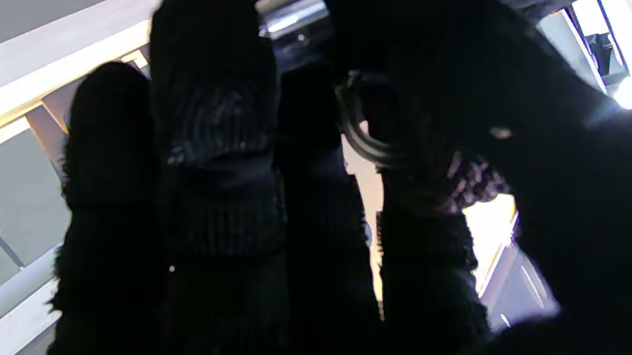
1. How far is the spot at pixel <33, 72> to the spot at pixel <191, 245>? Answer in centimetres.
36.8 centimetres
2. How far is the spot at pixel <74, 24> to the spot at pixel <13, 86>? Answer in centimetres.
7.7 centimetres
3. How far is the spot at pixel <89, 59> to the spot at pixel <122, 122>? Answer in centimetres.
35.5 centimetres
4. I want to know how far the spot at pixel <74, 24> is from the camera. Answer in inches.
15.3 inches
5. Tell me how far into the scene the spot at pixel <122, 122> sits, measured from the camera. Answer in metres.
0.088 metres
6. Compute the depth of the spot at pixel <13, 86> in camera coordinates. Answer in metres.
0.353 metres
